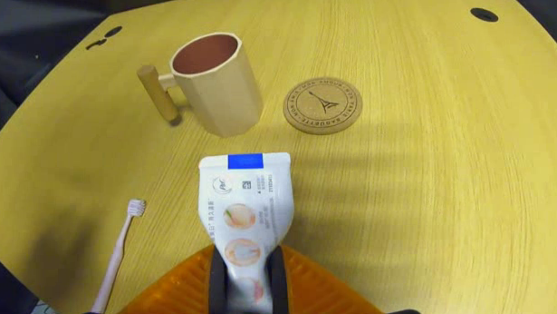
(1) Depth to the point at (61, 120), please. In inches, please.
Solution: 16.9 in from the camera.
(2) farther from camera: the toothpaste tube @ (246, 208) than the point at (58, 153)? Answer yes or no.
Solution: No.
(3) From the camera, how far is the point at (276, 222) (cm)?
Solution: 13.6 cm from the camera.
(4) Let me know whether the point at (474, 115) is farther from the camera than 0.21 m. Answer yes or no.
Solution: Yes.
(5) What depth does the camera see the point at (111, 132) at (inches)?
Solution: It's roughly 14.9 in from the lens.
